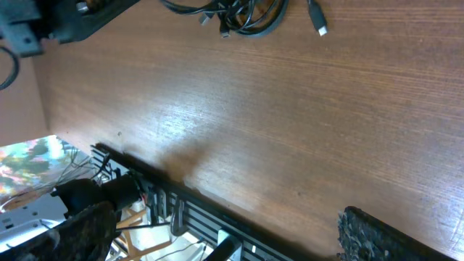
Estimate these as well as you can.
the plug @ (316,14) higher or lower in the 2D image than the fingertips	higher
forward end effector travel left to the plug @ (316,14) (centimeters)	19.4
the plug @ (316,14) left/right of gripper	right
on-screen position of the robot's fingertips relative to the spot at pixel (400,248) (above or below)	above
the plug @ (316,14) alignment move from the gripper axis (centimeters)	8.7 to the right / 7.9 up
